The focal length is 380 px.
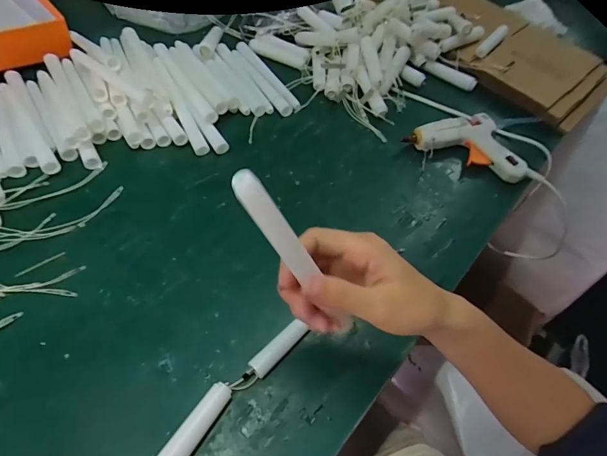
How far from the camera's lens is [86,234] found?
39.3 centimetres

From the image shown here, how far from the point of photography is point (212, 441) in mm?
297

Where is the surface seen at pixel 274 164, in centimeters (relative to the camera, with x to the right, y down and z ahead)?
(-3.4, -7.6, 45.3)

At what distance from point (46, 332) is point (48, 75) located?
0.33 meters

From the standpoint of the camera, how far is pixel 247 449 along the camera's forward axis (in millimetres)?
294

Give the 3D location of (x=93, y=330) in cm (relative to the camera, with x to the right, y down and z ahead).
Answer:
(-18.6, 9.1, 34.4)

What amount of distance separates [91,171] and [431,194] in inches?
15.24

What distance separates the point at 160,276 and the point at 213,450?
0.16 m

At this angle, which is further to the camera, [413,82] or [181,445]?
[413,82]

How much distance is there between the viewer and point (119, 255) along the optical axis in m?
0.38

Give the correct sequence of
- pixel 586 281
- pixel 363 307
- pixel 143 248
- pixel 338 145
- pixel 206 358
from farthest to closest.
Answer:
pixel 586 281 → pixel 338 145 → pixel 143 248 → pixel 206 358 → pixel 363 307

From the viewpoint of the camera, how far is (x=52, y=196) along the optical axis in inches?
16.32

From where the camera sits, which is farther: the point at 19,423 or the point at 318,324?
the point at 19,423

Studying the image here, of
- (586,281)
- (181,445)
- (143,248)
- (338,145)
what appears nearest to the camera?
(181,445)

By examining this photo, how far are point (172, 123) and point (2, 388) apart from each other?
29.9 cm

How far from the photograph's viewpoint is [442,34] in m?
0.52

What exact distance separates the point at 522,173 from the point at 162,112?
42.9 centimetres

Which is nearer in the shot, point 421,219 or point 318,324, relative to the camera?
point 318,324

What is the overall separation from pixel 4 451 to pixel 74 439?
0.05m

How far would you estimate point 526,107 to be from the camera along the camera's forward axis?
19.59 inches

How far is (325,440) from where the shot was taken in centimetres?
29.9

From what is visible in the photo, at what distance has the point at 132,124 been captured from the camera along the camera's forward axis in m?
0.46

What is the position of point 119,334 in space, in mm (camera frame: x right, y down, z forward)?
(-162, 94, 343)
